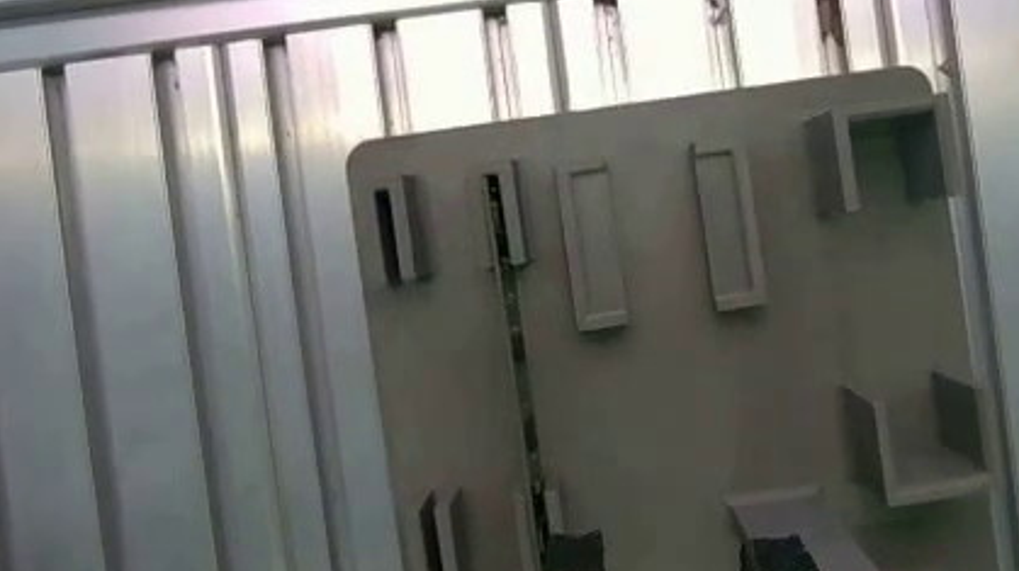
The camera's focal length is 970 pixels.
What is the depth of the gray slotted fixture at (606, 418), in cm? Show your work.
Physical size ≈ 20.4 cm
Opposite edges: (389, 449), (967, 367)
Size in pixels = √((967 - 389)² + (449 - 367)²) = 584 px
Depth = focal length × physical size / size in pixels = 970 × 20.4 / 584 = 33.9 cm
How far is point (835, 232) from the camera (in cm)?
33.7
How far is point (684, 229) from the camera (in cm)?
33.5
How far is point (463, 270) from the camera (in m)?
0.335
